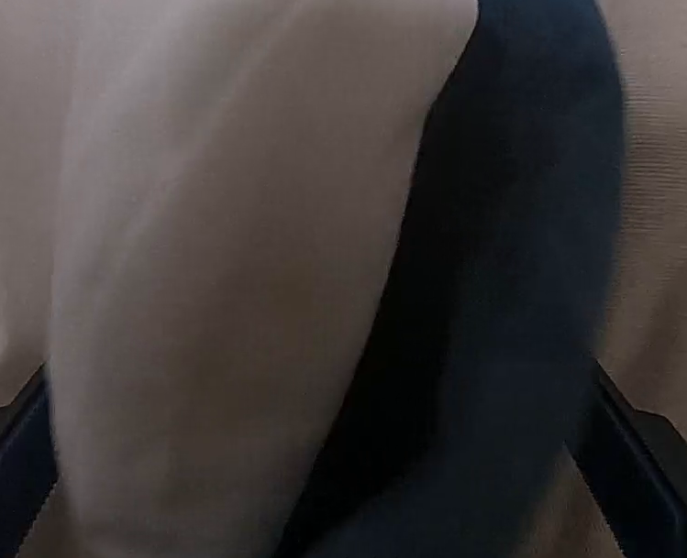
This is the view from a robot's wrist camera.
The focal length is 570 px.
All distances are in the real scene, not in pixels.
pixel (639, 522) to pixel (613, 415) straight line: 21 mm
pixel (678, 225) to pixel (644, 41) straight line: 46 mm
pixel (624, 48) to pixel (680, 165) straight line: 32 mm
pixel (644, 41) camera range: 116 mm
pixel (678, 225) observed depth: 112 mm
